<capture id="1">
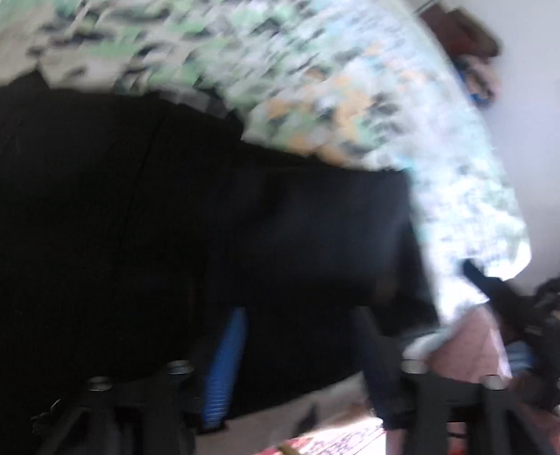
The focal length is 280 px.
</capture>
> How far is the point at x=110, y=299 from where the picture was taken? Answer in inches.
5.5
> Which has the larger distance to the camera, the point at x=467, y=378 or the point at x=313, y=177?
point at x=467, y=378
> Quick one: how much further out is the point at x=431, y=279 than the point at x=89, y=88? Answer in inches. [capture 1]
4.0
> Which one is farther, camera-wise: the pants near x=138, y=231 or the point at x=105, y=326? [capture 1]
pants near x=138, y=231
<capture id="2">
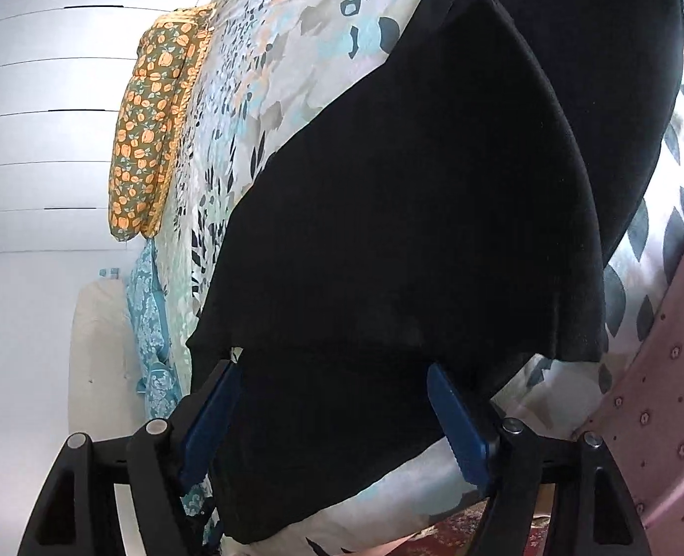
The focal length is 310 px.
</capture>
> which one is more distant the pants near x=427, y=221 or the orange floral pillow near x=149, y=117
orange floral pillow
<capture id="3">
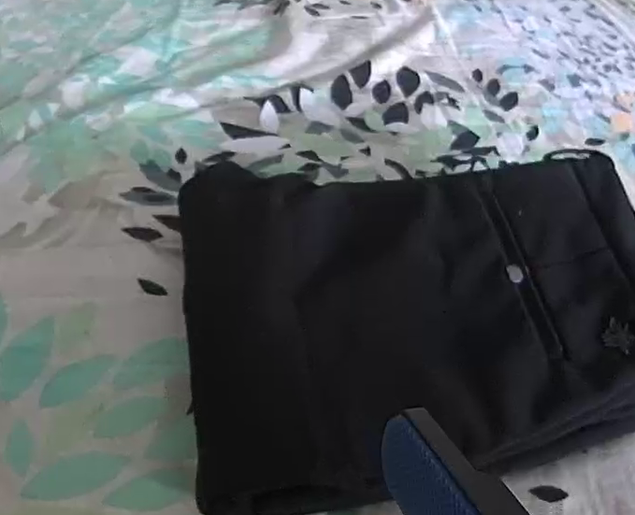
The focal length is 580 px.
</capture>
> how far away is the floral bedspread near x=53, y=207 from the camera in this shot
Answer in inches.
16.7
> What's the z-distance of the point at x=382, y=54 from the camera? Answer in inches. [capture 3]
24.5
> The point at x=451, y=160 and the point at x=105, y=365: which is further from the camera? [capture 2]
point at x=105, y=365
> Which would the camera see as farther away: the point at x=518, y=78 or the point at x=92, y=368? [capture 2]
point at x=92, y=368
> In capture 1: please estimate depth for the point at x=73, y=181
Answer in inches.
5.7
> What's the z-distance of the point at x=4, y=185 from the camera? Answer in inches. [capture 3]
17.2
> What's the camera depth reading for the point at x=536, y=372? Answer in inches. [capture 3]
11.3
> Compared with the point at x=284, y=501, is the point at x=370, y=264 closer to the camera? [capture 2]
Yes.
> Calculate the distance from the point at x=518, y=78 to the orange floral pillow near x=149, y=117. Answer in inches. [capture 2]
43.6
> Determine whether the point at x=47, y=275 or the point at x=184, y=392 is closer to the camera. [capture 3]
point at x=184, y=392
